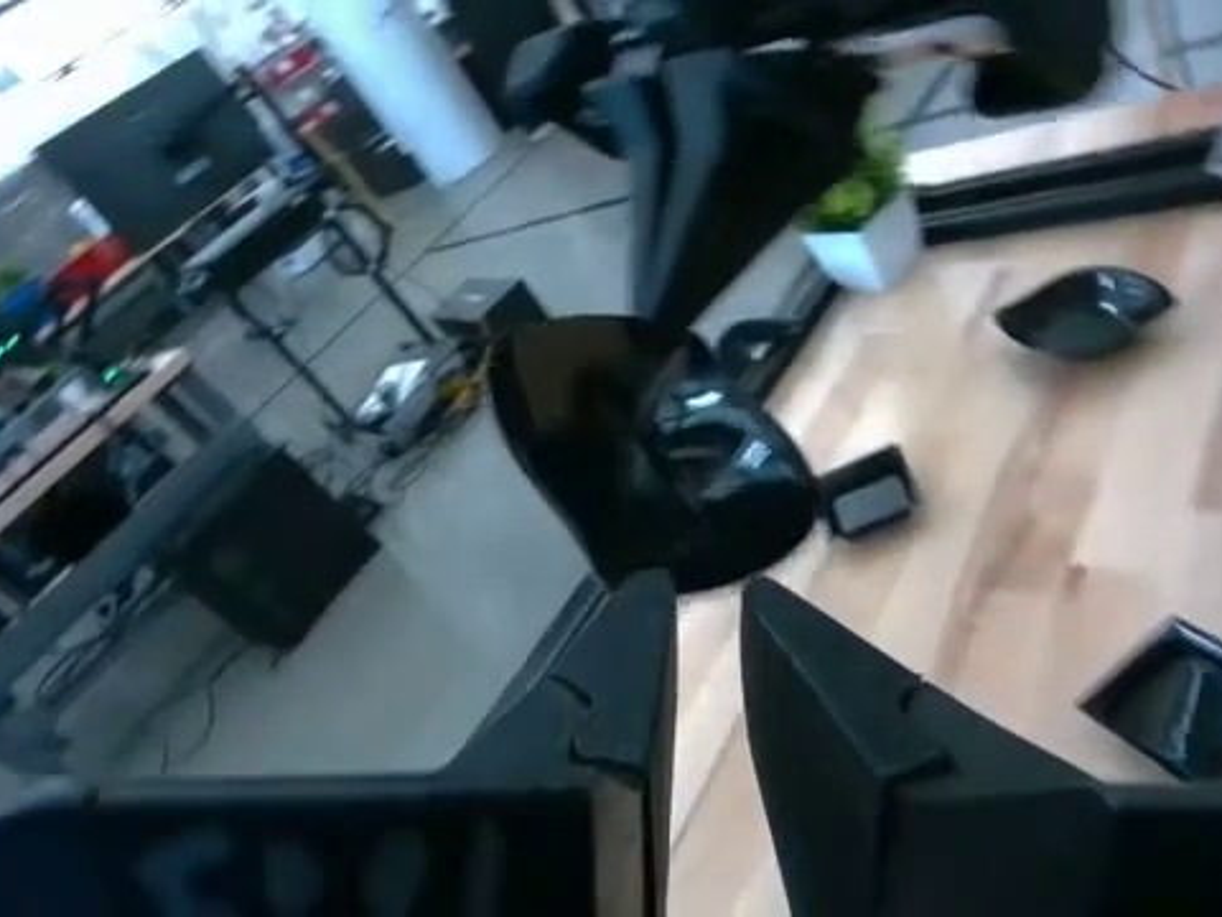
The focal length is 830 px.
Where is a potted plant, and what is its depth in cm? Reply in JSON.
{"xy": [859, 225], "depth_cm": 66.0}
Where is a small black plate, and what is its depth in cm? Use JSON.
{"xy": [1197, 704], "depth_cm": 34.3}
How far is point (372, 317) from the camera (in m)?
4.118
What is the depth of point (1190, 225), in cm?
56.7
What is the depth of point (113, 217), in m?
2.853
